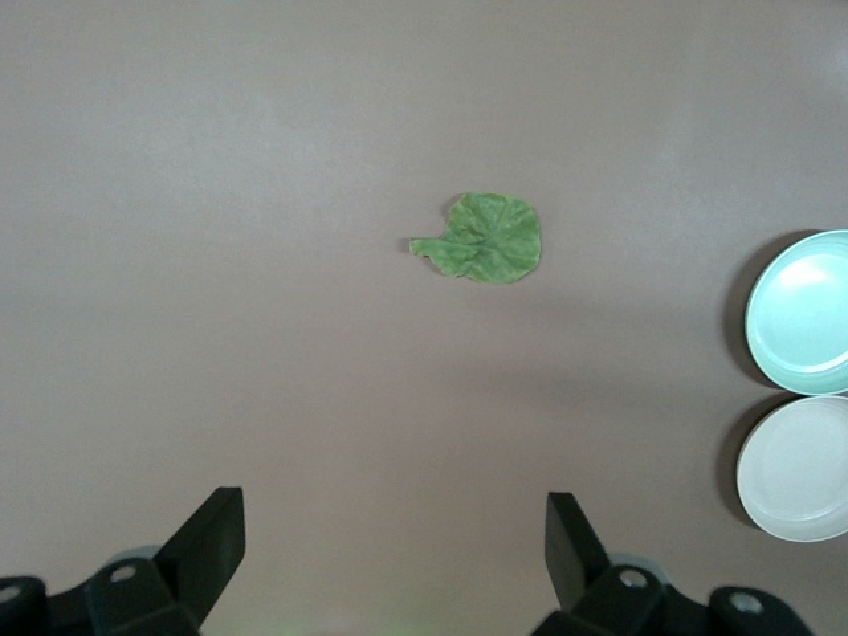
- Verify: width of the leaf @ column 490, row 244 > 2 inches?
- yes
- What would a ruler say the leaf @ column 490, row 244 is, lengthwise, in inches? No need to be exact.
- 6 inches
